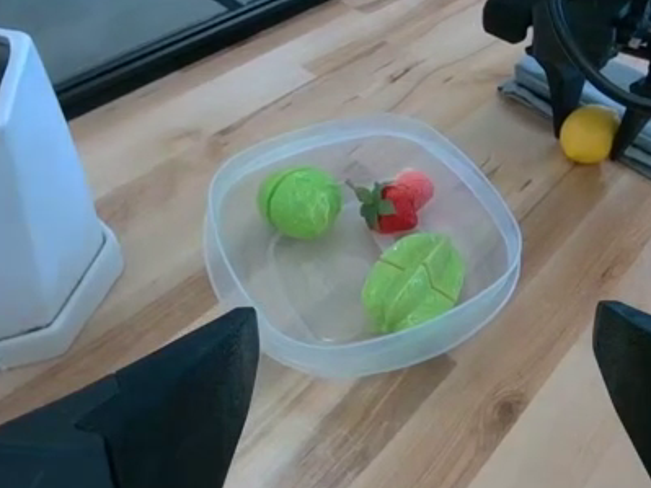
Input: What is the depth value of the point at 59,46?
Output: Looks like 2228 millimetres.
Input: Depth estimate for the strawberry located at 397,199, please.
Output: Around 348 millimetres.
Input: How far from the camera would you say the point at 284,75 is?
Output: Depth: 488 millimetres.
Input: How far away does the tupperware located at 491,289 sit from the point where this was shot?
Output: Estimated at 275 millimetres.
Input: Which sits further from the lens, the point at 606,294 or the point at 514,462?
Output: The more distant is the point at 606,294.
Input: In the actual world, the tupperware located at 491,289 is how far from the strawberry located at 397,199?
Output: 100 millimetres
Input: How far back from the lens is the point at 168,92?
Output: Looks like 473 millimetres.
Input: What distance is there between the point at 284,75 and the point at 168,92?
Output: That's roughly 103 millimetres.
